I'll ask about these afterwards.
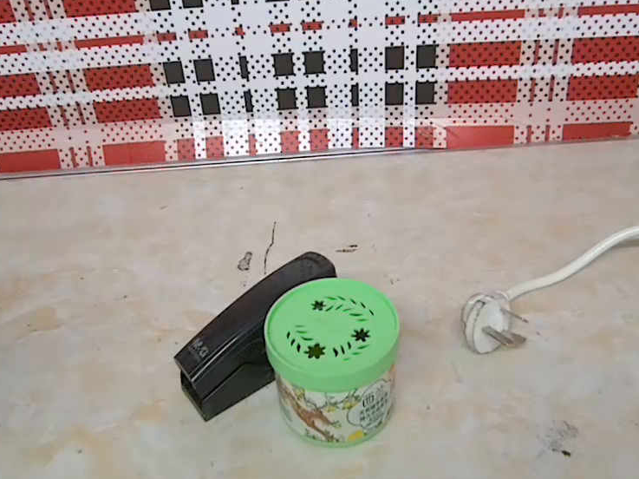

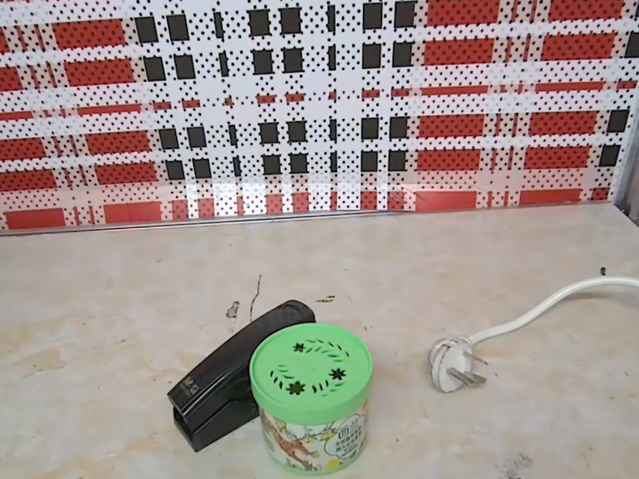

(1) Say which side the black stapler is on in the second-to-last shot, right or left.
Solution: left
